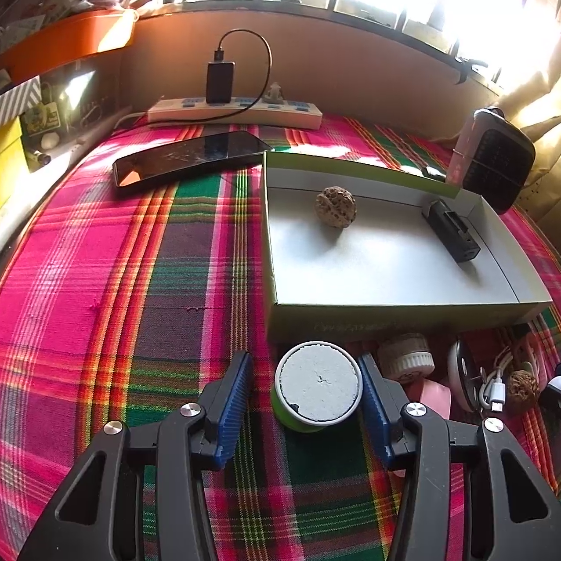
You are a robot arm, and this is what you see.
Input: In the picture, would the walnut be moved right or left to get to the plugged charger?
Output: Left
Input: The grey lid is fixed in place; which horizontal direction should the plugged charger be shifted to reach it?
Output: Right
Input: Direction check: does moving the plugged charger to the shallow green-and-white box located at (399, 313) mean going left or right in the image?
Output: Right
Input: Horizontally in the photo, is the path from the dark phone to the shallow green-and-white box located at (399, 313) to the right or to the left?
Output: Right
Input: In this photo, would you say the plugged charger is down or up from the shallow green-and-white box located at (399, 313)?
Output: Up
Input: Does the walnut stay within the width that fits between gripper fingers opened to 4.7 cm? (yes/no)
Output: Yes
